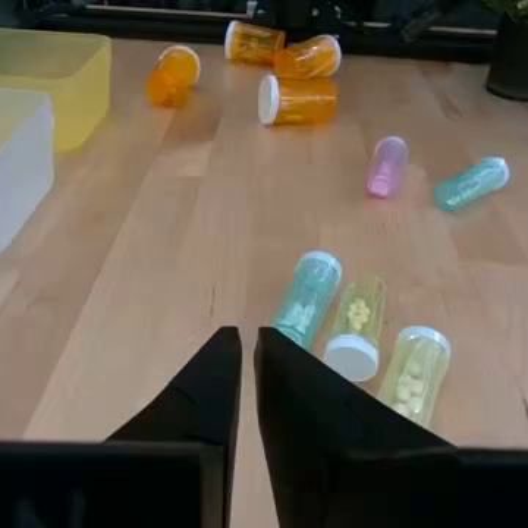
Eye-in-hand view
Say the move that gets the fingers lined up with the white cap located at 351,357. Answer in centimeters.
right by 6.4 / down by 6.9

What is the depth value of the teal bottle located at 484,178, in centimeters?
37.4

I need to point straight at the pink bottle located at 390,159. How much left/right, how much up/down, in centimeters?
right by 14.4 / up by 0.6

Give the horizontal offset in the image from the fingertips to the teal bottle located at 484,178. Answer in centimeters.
right by 21.2

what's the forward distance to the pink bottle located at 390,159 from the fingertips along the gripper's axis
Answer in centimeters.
30.4

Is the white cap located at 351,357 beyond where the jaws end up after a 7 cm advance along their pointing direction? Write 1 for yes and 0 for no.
1

